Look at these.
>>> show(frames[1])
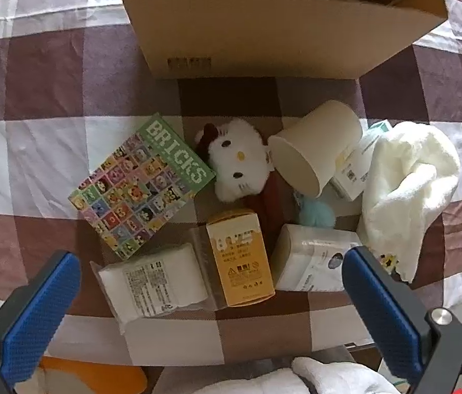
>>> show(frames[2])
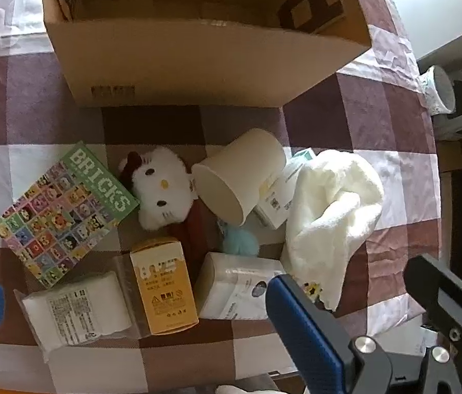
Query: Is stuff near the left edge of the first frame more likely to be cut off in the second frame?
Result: yes
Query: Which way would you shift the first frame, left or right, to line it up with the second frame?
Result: left
